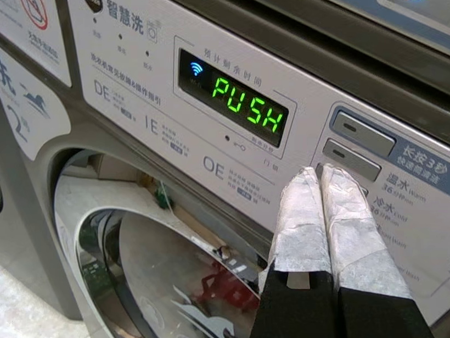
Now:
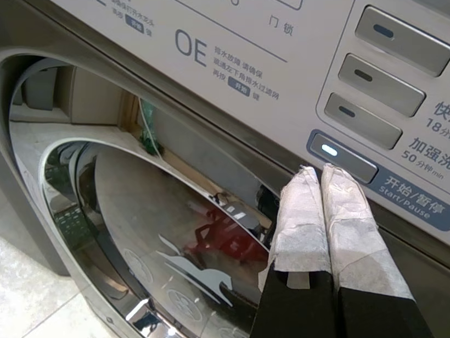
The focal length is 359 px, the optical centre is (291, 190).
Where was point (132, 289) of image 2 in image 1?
[143, 335]
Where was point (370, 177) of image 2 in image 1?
hidden
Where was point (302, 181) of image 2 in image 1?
on the gripper
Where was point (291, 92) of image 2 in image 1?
[277, 200]
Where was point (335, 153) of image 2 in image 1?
hidden
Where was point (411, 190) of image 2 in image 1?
hidden
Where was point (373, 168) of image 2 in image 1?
hidden
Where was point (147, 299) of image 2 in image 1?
out of view
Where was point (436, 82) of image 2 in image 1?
hidden
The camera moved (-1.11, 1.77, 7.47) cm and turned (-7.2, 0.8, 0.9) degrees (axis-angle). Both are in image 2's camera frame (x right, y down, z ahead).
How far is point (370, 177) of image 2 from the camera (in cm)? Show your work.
In image 1: hidden, so can't triangulate
Depth ≈ 14.9 cm
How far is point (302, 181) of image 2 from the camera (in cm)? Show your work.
In image 1: it moves with the camera, so can't triangulate
Depth ≈ 12.4 cm
